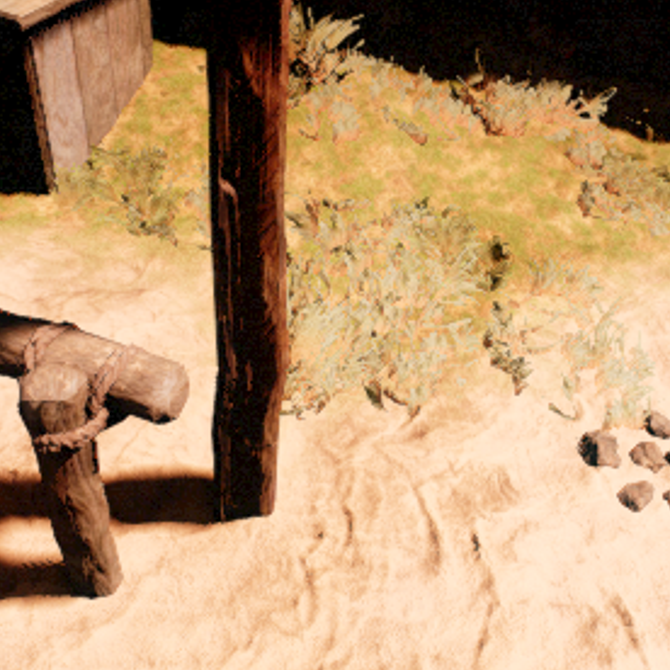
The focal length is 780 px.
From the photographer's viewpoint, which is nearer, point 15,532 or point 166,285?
point 15,532

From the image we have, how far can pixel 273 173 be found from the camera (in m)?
1.77

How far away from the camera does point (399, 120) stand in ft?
14.1

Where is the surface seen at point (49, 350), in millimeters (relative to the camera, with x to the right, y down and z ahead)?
(-688, 30, 2004)

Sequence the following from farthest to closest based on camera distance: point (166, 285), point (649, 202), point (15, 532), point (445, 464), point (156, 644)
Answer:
1. point (649, 202)
2. point (166, 285)
3. point (445, 464)
4. point (15, 532)
5. point (156, 644)

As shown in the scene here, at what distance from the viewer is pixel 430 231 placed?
3.82m

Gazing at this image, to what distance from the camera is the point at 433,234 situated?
3.87 metres

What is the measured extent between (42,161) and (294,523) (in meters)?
2.20

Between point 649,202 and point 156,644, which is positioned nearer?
point 156,644

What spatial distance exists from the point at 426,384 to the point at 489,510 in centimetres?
63

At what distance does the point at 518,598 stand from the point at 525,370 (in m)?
1.02

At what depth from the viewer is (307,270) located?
11.9ft

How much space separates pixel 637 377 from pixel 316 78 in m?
2.45

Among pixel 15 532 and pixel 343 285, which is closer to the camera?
pixel 15 532

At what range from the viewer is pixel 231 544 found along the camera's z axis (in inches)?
105

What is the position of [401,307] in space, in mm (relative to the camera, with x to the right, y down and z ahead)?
(322, -138, 3559)

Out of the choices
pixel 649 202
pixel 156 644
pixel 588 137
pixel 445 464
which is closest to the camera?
pixel 156 644

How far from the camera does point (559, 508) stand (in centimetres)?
281

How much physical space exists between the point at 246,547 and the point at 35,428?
95cm

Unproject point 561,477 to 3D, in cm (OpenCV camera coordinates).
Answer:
(88, 54, 294)

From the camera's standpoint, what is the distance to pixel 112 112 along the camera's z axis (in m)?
4.13

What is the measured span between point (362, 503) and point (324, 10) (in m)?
3.66

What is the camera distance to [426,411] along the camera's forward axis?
3120mm
